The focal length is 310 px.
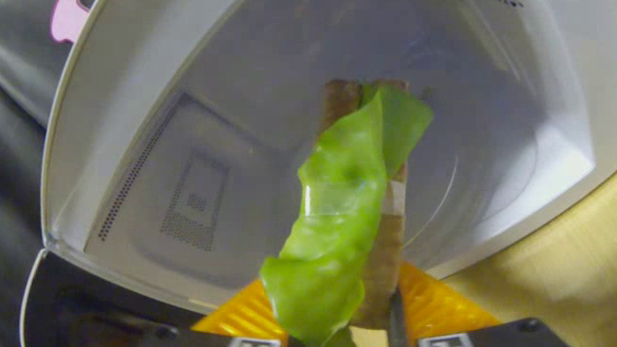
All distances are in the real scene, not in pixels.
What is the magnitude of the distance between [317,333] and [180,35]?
10.8 cm

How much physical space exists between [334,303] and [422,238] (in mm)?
124

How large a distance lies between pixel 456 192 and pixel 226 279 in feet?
0.664

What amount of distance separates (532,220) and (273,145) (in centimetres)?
34.7

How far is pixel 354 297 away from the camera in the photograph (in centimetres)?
9.2

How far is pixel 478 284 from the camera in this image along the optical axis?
0.600 feet

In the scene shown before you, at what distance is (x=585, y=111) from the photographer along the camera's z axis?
9.0 cm

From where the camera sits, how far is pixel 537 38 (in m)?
0.085

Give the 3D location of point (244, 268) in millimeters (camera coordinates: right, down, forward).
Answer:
(-61, 103, 270)

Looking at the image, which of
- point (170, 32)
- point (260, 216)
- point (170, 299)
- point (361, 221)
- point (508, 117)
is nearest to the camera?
point (170, 32)

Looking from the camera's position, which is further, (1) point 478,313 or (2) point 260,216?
(2) point 260,216

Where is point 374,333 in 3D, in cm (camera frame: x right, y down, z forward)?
(5.0, 15.9, 22.4)

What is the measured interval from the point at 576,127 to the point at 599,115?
0.021m

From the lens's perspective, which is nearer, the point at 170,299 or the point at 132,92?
the point at 132,92

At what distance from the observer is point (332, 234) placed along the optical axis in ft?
0.320

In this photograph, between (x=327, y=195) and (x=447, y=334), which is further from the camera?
(x=327, y=195)

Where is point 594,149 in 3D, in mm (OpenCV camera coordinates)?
(150, -6, 106)

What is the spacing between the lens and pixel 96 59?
2.85 inches

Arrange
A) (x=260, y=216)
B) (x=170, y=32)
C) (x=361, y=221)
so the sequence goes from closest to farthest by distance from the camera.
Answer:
(x=170, y=32) < (x=361, y=221) < (x=260, y=216)

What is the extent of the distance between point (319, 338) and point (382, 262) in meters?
0.041

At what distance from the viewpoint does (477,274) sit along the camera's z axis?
18.7cm

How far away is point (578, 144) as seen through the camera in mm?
120

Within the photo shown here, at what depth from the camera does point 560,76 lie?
89 mm
